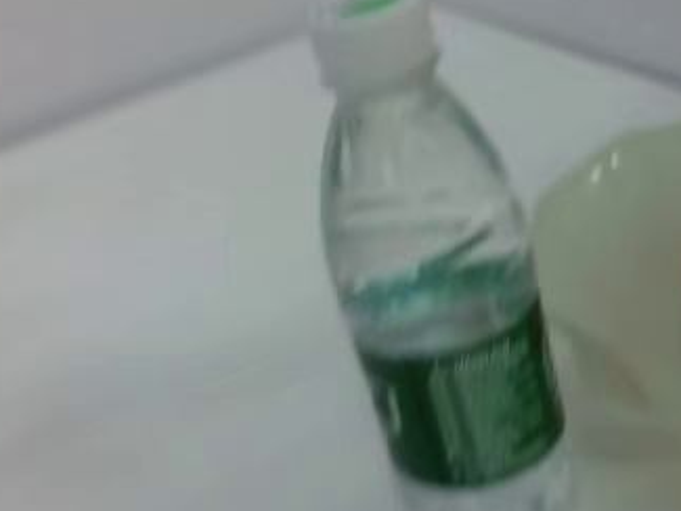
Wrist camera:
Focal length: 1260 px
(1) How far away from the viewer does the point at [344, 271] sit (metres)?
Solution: The depth is 0.364 metres.
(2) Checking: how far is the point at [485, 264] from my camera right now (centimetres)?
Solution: Roughly 35.4 centimetres.
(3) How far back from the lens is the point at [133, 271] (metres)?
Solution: I'd estimate 0.641 metres.
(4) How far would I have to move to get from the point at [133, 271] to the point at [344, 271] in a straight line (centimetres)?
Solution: It's about 29.5 centimetres.
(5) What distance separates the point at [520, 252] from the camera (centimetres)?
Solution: About 36.2 centimetres.
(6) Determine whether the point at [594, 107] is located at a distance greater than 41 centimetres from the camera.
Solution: Yes
